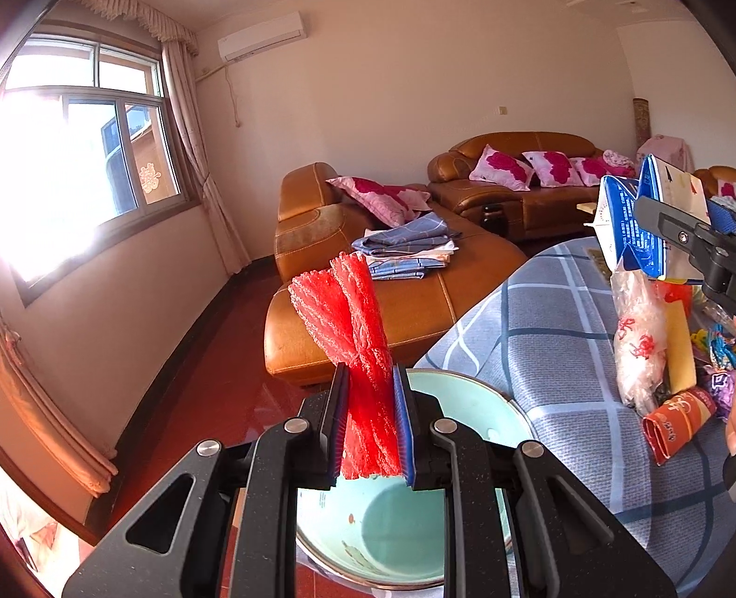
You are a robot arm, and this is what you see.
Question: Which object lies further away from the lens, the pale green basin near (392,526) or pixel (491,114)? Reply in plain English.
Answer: Measured from the camera, the farther of the pale green basin near (392,526) and pixel (491,114) is pixel (491,114).

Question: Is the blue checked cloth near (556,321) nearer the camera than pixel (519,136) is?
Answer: Yes.

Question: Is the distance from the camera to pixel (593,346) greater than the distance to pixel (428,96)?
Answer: No.

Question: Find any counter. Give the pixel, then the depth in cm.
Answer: I'd need a view that shows the counter, and this one doesn't.

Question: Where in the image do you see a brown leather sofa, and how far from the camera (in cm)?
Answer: (420,309), 84.8 centimetres

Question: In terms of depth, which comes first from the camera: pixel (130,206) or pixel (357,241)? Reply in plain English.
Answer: Measured from the camera, the closer of pixel (130,206) and pixel (357,241) is pixel (357,241).

